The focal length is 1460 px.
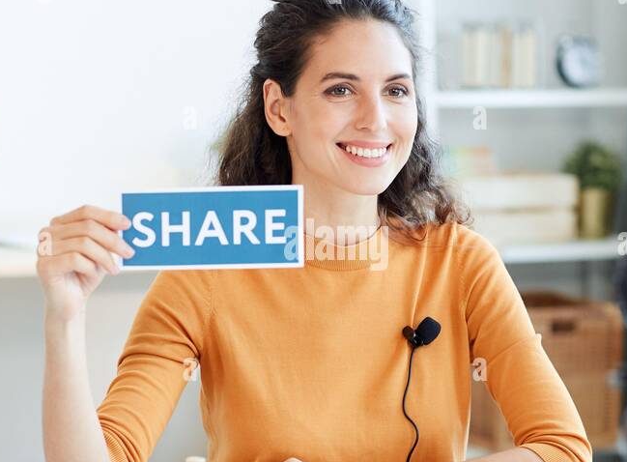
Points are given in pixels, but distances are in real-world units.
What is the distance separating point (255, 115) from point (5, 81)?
6.42ft

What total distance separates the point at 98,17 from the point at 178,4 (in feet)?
0.76

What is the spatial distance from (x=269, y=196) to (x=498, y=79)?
103 inches

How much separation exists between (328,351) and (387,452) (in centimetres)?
17

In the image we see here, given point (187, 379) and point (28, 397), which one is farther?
point (28, 397)

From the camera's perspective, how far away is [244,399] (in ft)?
6.83

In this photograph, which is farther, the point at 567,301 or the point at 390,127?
the point at 567,301

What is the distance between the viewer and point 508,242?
13.6ft

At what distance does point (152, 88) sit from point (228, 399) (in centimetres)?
223

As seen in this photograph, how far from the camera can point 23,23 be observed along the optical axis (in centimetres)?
411

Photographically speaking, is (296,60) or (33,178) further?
(33,178)

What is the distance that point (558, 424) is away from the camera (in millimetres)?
1992

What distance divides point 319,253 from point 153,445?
15.0 inches

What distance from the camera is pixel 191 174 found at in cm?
417

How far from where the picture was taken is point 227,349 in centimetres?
210

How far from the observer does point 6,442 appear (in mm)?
4169

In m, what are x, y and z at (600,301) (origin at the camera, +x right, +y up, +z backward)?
(0.91, -0.22, -4.62)

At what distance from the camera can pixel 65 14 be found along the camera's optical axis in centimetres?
413

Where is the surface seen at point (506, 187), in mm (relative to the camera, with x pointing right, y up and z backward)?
(548, 122, -4145)

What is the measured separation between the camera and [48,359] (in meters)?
1.87

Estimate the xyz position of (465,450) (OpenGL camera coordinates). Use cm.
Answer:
(22, -33, -215)
